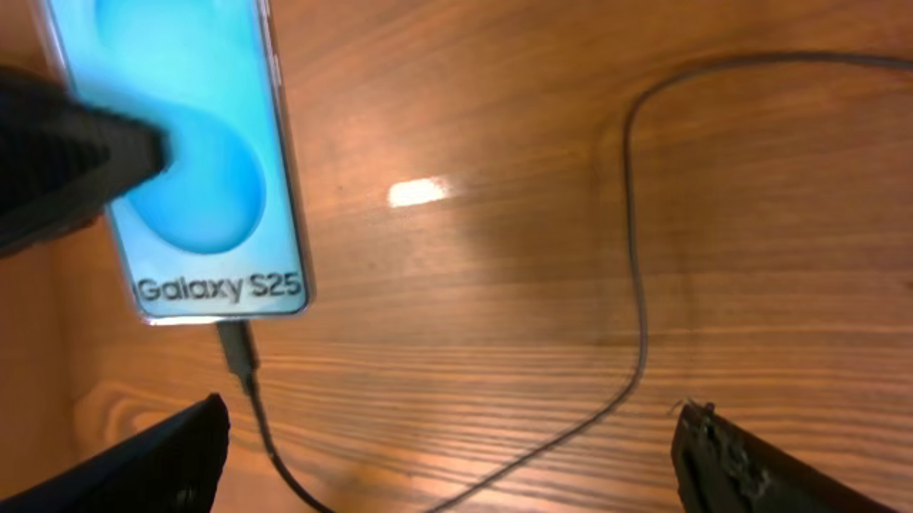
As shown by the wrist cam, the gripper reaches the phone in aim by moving up.
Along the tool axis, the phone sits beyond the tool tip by 86 mm.
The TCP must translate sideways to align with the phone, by 91 mm to the left.
